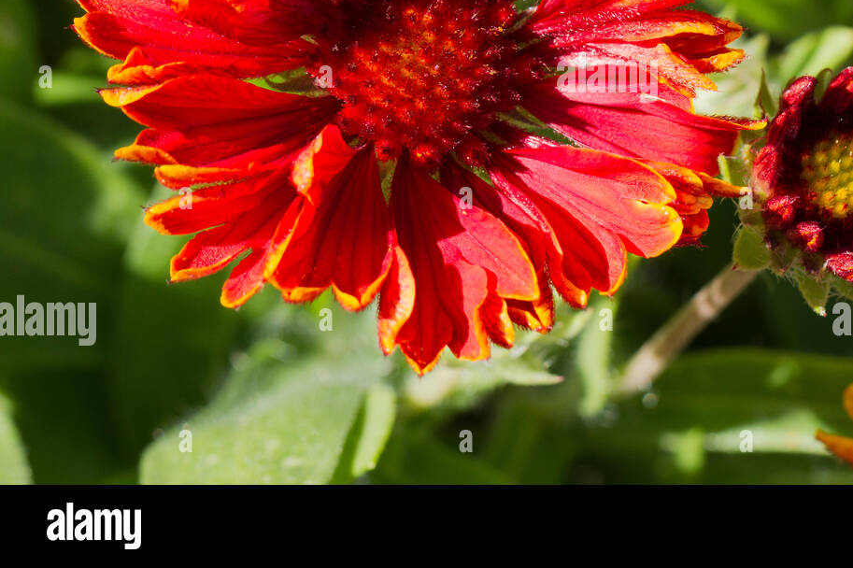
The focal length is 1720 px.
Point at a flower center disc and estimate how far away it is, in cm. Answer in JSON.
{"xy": [428, 65], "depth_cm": 18.8}
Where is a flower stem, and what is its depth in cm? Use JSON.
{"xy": [683, 329], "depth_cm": 19.5}
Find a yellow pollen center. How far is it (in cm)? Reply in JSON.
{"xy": [843, 176], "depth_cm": 17.7}
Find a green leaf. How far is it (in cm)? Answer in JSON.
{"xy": [745, 402], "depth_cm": 22.2}
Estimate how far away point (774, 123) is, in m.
0.176
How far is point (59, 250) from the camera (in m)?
0.226
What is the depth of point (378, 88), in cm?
18.5
